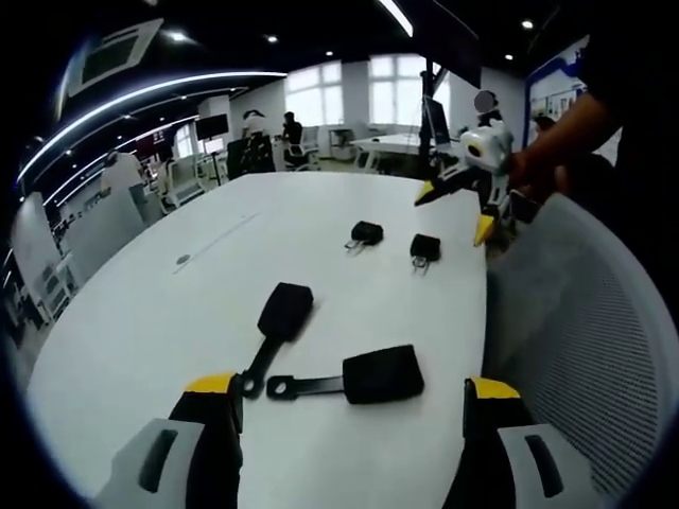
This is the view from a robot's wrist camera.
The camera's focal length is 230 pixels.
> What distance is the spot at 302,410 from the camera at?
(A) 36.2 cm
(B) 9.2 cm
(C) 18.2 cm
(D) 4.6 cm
(C) 18.2 cm
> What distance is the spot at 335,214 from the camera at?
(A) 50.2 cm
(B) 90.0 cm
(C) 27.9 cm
(A) 50.2 cm
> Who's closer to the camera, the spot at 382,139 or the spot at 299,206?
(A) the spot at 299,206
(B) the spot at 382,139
(A) the spot at 299,206
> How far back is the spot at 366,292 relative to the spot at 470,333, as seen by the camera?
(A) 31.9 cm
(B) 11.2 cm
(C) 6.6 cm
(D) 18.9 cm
(C) 6.6 cm
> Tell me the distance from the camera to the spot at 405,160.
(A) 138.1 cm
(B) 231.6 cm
(B) 231.6 cm
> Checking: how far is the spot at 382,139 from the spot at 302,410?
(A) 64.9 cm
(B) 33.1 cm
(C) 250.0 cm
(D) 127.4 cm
(C) 250.0 cm
